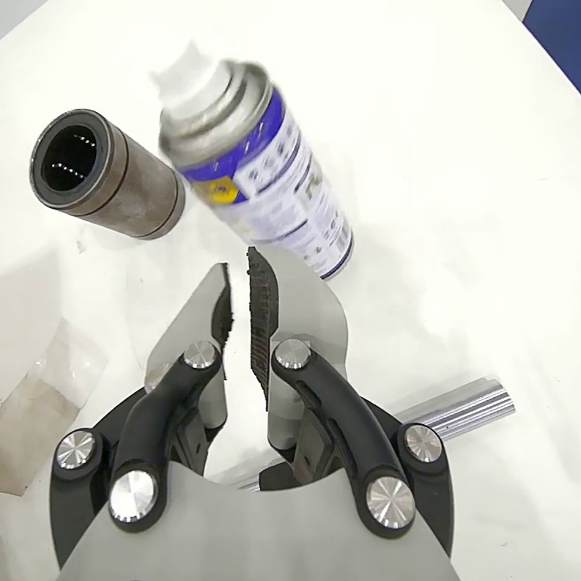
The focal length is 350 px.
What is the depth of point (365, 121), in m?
0.201
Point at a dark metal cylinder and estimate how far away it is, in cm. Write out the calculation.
Location: (107, 174)
Endpoints: (92, 223), (125, 133)
Size in pixels = √((125 - 92)² + (223 - 133)²) = 96 px
Actual size ≈ 4.8 cm
Distance from the camera = focal length · actual size / size in pixels = 350 · 4.8 / 96 = 17.5 cm
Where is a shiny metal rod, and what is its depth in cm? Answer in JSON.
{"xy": [456, 406], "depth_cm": 16.0}
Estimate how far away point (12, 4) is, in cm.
132.7
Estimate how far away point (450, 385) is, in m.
0.170
